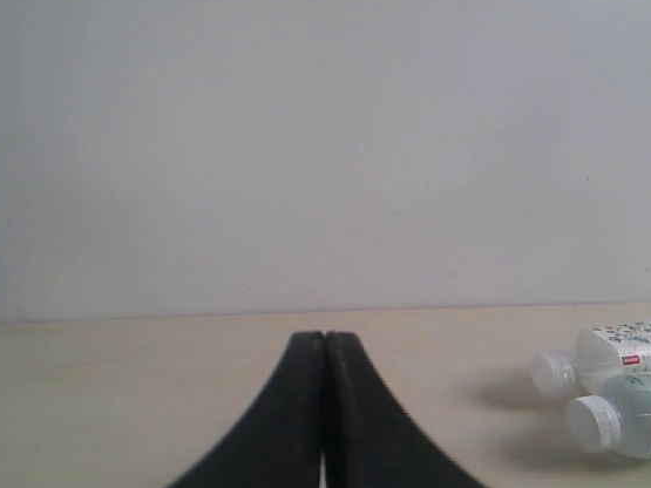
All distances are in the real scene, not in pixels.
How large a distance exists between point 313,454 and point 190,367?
0.549 meters

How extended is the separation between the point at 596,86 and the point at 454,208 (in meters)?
0.205

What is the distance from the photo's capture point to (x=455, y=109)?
644mm

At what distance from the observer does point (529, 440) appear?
0.491 meters

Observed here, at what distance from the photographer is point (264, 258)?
691 millimetres

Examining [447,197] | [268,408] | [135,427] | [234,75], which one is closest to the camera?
[268,408]

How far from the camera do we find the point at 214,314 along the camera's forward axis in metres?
0.712

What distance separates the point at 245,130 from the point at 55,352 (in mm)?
315

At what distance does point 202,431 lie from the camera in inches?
19.84

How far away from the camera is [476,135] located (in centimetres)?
65.7

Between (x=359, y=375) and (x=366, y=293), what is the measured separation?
624 mm

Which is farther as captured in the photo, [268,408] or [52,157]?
[52,157]

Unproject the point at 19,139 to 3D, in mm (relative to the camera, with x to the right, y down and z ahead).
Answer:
(-329, -113, 621)

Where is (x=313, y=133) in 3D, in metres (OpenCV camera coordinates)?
(-0.013, -0.124, 0.641)

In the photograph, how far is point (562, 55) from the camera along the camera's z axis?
0.632 m

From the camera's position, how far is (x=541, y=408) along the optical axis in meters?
0.532

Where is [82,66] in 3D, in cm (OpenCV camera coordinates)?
(-25.3, -18.5, 59.8)

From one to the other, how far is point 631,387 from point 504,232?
28.1 cm

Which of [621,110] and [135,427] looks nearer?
[135,427]

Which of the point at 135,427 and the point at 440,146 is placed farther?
the point at 440,146

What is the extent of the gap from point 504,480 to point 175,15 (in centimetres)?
52.2

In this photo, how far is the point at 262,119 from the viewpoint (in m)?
0.631

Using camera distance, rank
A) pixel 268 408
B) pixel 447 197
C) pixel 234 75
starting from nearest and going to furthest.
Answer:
pixel 268 408, pixel 234 75, pixel 447 197
